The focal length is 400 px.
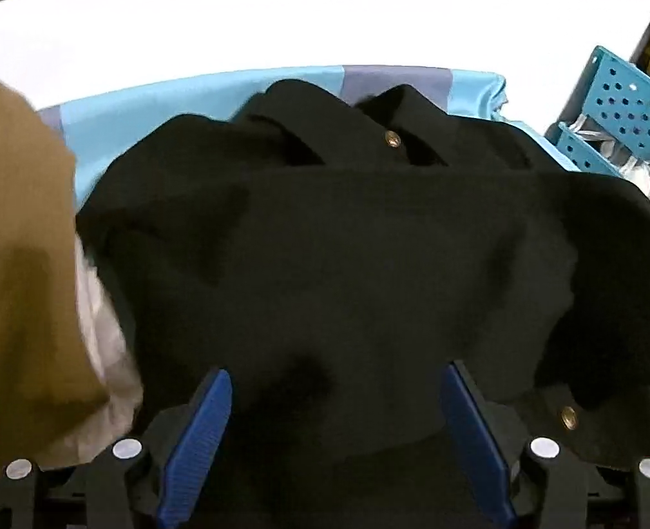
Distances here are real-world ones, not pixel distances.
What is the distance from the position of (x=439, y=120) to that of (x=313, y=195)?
0.597ft

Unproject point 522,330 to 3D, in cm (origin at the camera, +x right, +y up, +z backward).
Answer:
(12.2, -4.1, -22.0)

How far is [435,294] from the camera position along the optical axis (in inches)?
8.31

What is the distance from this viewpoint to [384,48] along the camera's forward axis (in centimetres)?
36.2

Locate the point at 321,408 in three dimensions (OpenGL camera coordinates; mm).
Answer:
(-2, -63, -165)

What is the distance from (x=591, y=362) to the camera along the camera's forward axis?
0.22 m

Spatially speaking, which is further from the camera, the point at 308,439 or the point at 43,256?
the point at 308,439

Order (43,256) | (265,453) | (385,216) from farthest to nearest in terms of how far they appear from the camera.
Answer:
(385,216) → (265,453) → (43,256)

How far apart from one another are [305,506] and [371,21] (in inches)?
14.98

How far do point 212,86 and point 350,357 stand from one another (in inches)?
8.83

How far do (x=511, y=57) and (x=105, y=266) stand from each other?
1.932 feet

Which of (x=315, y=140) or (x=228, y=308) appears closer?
(x=228, y=308)

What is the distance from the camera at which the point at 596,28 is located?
0.54 metres

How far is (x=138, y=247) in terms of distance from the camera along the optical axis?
18.2 centimetres

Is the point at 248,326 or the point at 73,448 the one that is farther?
the point at 248,326

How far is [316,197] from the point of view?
0.673ft

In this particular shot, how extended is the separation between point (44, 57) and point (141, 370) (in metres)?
0.21

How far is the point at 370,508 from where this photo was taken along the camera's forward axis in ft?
0.48

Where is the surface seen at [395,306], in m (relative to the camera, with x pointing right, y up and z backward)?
(0.036, -0.021, -0.200)

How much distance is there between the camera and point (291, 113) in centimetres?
26.8

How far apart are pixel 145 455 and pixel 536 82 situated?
0.76 m

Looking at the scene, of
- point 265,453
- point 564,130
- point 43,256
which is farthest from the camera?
point 564,130

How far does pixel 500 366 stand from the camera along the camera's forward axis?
0.20m
